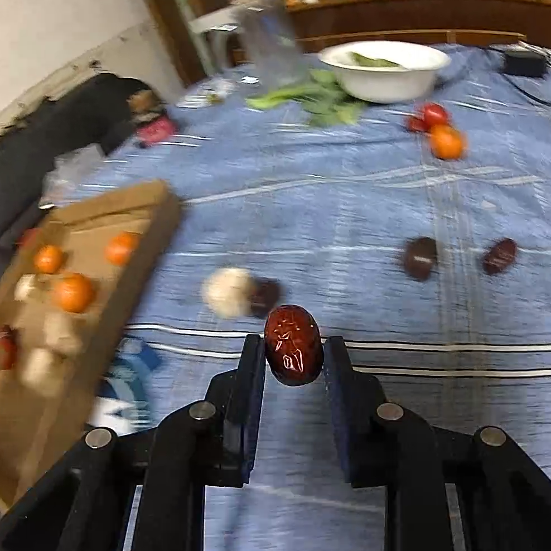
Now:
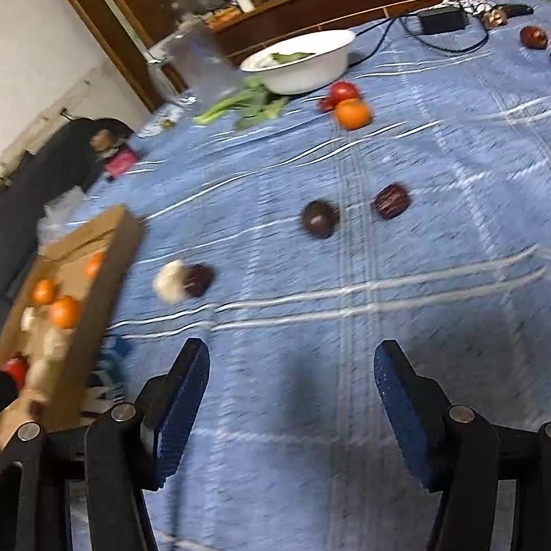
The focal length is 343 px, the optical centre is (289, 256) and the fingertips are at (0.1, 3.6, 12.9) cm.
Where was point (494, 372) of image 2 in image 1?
out of view
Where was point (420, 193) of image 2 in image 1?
[523, 253]
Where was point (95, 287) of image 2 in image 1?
[125, 274]
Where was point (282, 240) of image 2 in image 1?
[370, 271]
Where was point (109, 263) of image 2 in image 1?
[143, 248]
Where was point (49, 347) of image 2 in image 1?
[53, 335]
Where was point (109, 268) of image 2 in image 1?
[142, 254]
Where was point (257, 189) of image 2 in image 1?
[335, 201]
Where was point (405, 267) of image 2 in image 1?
[511, 334]
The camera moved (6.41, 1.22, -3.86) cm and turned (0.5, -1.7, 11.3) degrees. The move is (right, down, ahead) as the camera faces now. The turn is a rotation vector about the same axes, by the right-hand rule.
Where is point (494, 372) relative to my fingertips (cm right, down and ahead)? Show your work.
In image 1: out of view, so can't triangulate
Depth by eye ≈ 12.9 cm
Right of the camera ≈ 9.3 cm
Down from the camera ≈ 5.3 cm
Offset = (right, down, depth) - fingertips = (9.3, 5.3, 12.9) - (0.1, 3.6, 12.9) = (9.2, 1.7, 0.0) cm
Is that point where the fingertips would close? no
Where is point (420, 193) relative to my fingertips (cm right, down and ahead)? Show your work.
In image 1: (523, 253)
Lens distortion: too large to triangulate
Depth by eye ≈ 21.8 cm
Right of the camera ≈ 8.8 cm
Down from the camera ≈ -4.3 cm
Offset = (right, down, depth) - fingertips = (8.8, -4.3, 21.8) - (0.1, 3.6, 12.9) = (8.7, -7.9, 8.9) cm
Is that point where the fingertips would close? no
